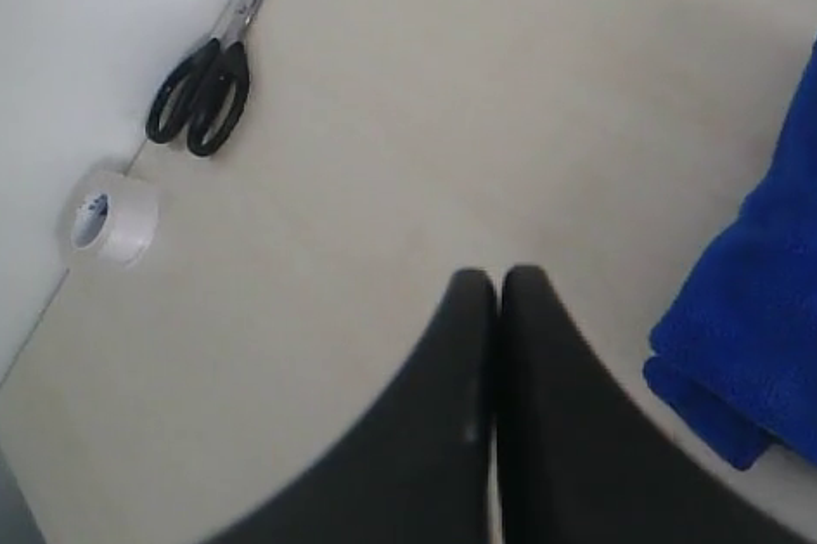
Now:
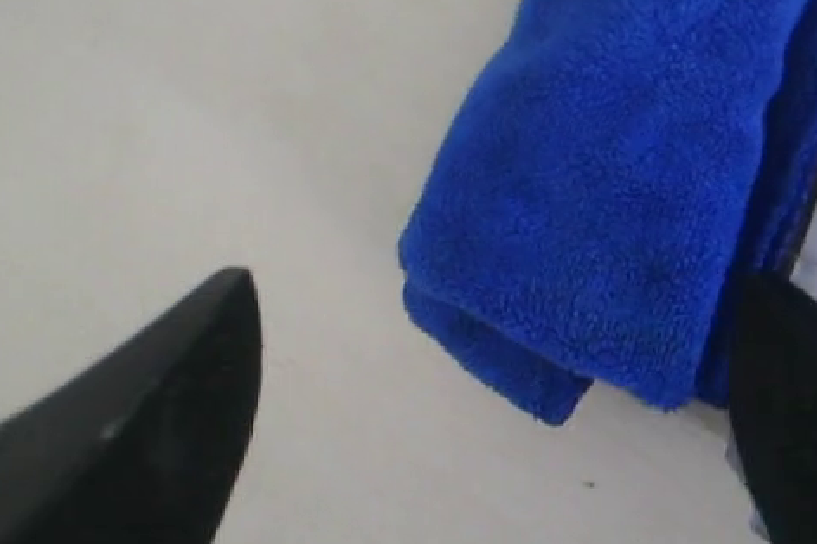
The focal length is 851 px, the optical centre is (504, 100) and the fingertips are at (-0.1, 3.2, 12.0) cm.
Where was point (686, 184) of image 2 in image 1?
out of view
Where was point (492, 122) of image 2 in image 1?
[725, 269]
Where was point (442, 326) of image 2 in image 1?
[675, 392]
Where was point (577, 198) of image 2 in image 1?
[779, 325]
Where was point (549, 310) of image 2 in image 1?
[755, 390]
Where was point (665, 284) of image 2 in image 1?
out of view
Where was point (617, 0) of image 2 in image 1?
out of view
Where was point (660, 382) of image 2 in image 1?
out of view
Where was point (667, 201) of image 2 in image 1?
out of view
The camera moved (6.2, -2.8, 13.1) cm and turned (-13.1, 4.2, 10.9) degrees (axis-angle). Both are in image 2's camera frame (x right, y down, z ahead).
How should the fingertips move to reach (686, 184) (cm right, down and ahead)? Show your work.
In image 1: out of view, so can't triangulate
Depth by eye ≈ 16.3 cm
Right of the camera = (x - centre x) × depth / focal length = (686 - 504) × 16.3 / 851 = 3.5 cm
Down from the camera = (y - centre y) × depth / focal length = (184 - 100) × 16.3 / 851 = 1.6 cm
From the fingertips = (right, down, depth) - fingertips = (3.5, 1.6, 16.3) - (-0.1, 3.2, 12.0) = (3.6, -1.6, 4.3) cm
Between the fingers? no
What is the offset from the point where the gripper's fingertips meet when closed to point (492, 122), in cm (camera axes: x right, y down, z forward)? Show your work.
In image 1: (725, 269)
Lens distortion: small
With the camera's turn undone = (725, 269) rotated by (13.1, -4.2, -10.9) degrees = (666, 35)
Disparity in x = 666 - 492 = 174 px
Pixels from centre = 666 - 504 = 162 px
Depth = (focal length × move right - pixels from centre × move ahead) / disparity = (851 × 6.2 - 162 × 13.1) / 174 = (5276.2 - 2122.2) / 174 = 3154 / 174 = 18.1 cm
Right of the camera = (x - centre x) × depth / focal length = (492 - 504) × 18.1 / 851 = -0.3 cm
Down from the camera = (y - centre y) × depth / focal length = (122 - 100) × 18.1 / 851 = 0.5 cm
From the fingertips = (right, down, depth) - fingertips = (-0.3, 0.5, 18.1) - (-0.1, 3.2, 12.0) = (-0.2, -2.7, 6.1) cm
Between the fingers? no
